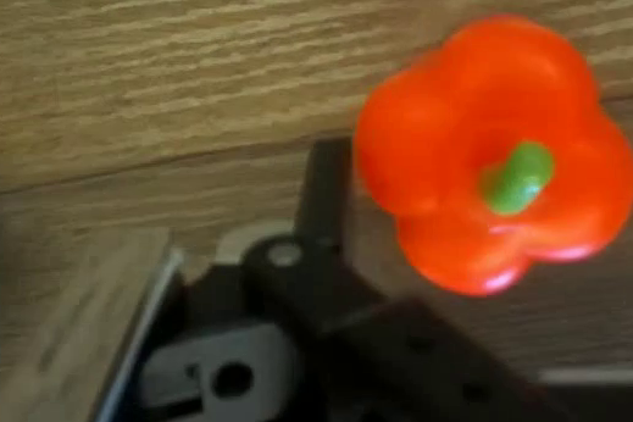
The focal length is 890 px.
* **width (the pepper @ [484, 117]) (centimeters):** 4.6
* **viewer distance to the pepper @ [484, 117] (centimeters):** 16.9
